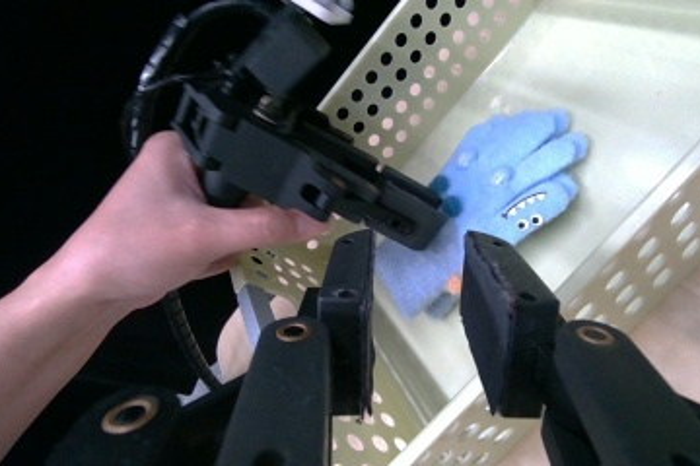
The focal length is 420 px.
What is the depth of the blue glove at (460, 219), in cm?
24.0
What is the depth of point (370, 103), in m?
0.282
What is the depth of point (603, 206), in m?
0.210
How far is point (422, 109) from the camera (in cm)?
30.2
